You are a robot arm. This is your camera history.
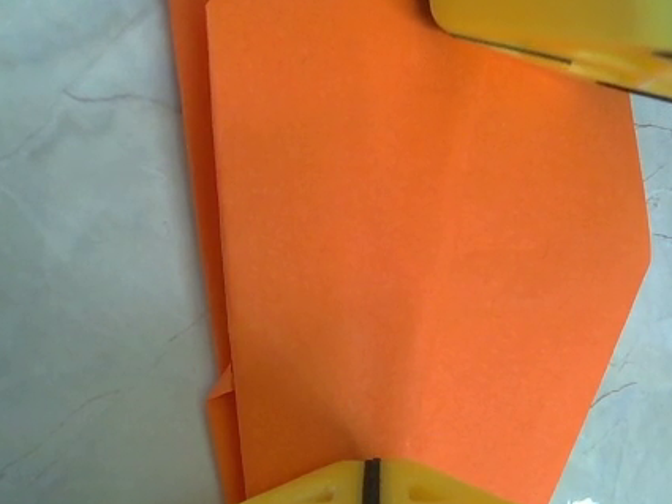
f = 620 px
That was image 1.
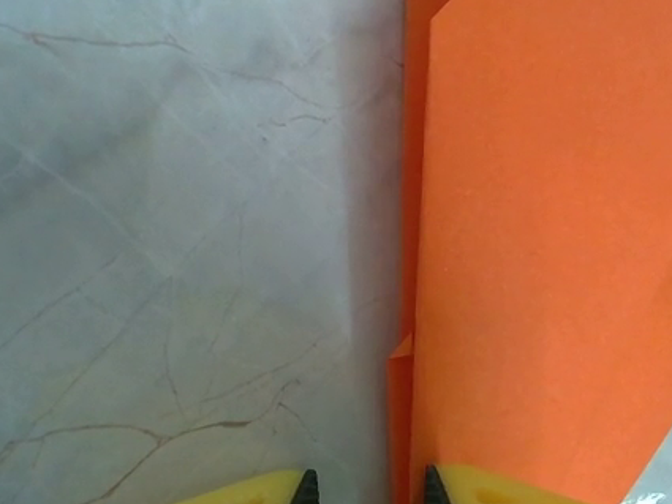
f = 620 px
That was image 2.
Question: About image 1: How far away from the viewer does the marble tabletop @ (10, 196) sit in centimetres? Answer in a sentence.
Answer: The marble tabletop @ (10, 196) has a depth from the camera of 6.7cm.

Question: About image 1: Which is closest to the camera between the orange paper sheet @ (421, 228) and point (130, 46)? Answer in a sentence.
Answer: Looking at the orange paper sheet @ (421, 228) and point (130, 46), what sits nearer the lens is point (130, 46).

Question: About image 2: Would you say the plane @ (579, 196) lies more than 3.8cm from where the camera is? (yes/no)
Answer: yes

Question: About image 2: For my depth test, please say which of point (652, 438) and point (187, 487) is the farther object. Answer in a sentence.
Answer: Of point (652, 438) and point (187, 487), the more distant from the viewpoint is point (652, 438).

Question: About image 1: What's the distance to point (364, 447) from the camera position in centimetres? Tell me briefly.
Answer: Along the camera's viewing axis, point (364, 447) is 9.3cm out.

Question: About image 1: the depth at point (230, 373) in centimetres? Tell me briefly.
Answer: The camera is separated from point (230, 373) by 8.2cm.

